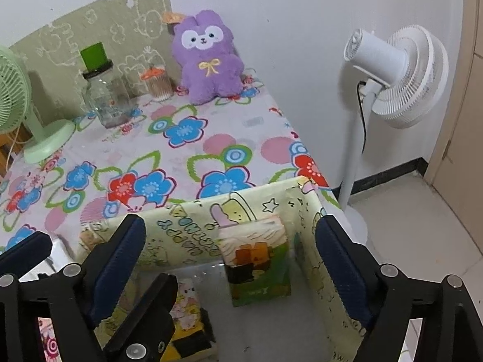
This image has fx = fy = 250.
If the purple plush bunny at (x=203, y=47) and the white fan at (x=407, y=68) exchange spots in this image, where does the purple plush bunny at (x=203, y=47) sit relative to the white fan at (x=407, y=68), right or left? Right
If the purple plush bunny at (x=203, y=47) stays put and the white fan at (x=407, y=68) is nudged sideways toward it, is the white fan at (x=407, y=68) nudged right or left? Left
